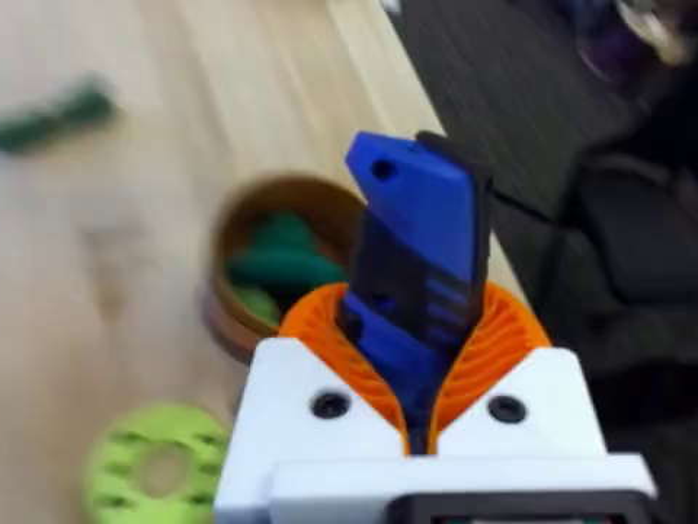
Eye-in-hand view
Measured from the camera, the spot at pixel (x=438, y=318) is 16.3 centimetres away.
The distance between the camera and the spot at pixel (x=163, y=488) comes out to 38.6 centimetres.
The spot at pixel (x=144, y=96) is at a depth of 52.0 centimetres.
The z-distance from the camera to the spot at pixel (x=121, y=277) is 44.0 centimetres.
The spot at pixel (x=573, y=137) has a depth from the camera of 249.8 centimetres.
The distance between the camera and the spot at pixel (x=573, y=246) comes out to 205.4 centimetres.
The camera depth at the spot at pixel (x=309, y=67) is 61.9 centimetres.
